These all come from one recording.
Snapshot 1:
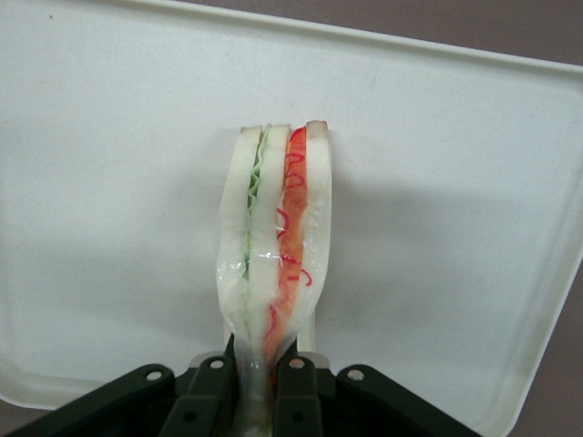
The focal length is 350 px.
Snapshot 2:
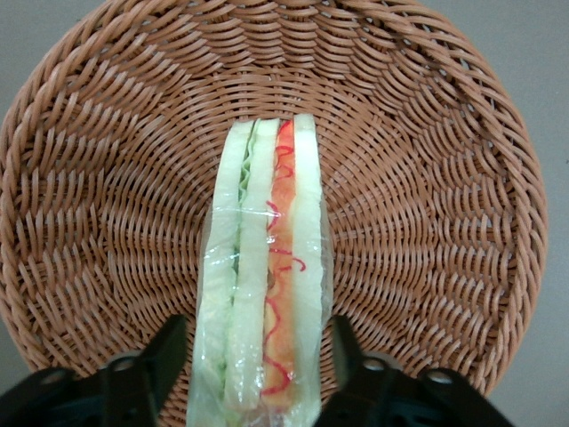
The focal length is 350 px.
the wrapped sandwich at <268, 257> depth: 14.0 centimeters
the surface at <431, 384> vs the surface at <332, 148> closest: the surface at <431, 384>
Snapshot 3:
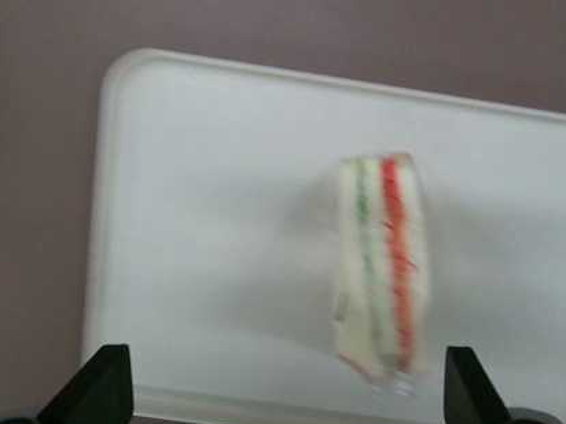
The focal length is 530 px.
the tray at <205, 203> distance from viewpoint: 38.0 centimeters
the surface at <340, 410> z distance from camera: 40.9 centimeters
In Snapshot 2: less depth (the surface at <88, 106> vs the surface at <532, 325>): the surface at <88, 106>
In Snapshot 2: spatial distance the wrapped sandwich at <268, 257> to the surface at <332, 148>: 9.6 centimeters
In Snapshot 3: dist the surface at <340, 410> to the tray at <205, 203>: 18.7 centimeters
